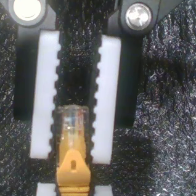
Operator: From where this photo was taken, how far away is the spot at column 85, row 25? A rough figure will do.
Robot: 39 cm
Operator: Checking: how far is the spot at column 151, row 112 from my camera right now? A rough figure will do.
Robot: 37 cm
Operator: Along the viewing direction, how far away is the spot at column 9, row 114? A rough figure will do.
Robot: 38 cm
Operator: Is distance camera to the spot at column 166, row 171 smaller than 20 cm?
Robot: no
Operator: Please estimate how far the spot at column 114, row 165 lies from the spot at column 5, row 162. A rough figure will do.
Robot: 11 cm
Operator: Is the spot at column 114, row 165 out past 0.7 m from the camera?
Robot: no
